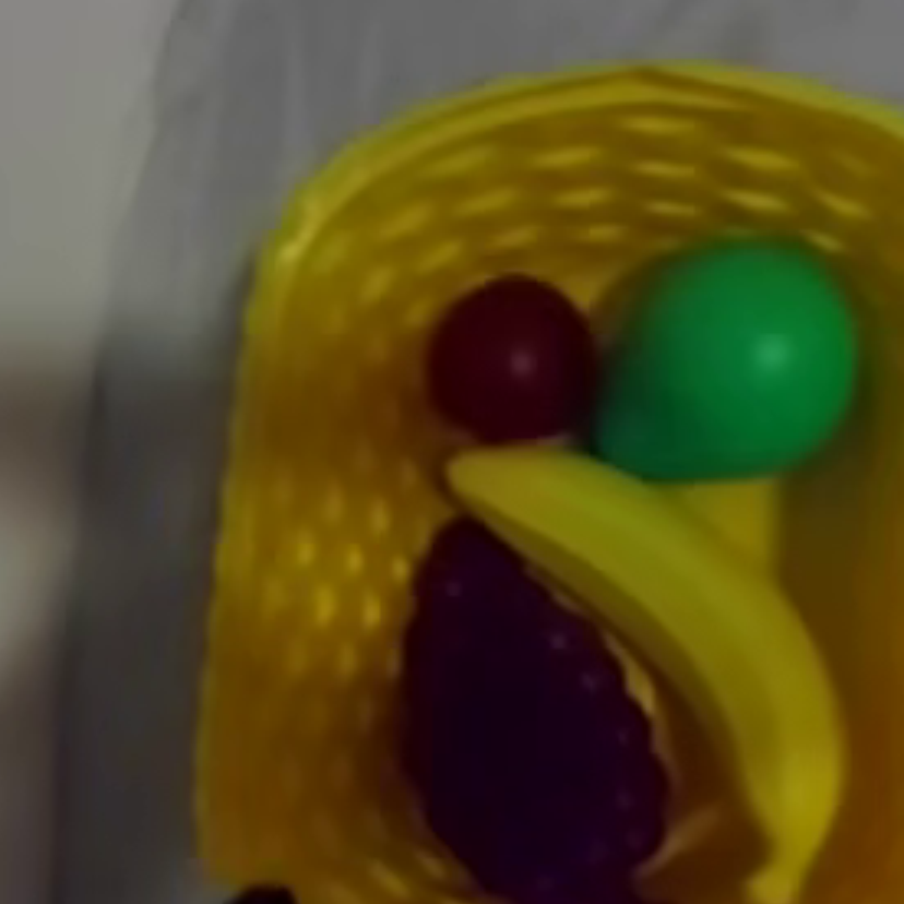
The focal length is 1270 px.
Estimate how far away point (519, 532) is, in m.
0.351
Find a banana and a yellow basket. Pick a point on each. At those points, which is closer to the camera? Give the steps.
Banana: at (705, 620), depth ≈ 33.5 cm
Yellow basket: at (280, 571), depth ≈ 29.8 cm
Compare the depths: 29.8 < 33.5
Closer to the camera: yellow basket
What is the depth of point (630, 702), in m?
0.348
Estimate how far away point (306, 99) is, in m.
0.415
